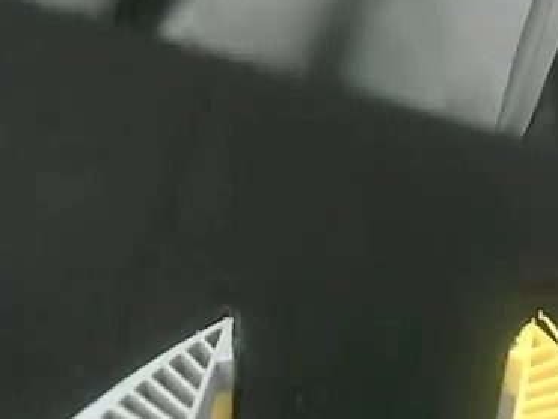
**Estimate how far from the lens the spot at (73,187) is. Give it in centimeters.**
41.4

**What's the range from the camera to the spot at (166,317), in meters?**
0.380

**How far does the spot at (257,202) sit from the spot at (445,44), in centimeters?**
41.7

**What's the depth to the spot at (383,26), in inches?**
29.7

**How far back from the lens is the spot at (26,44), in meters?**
0.460

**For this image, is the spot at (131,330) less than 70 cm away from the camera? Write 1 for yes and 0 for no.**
1

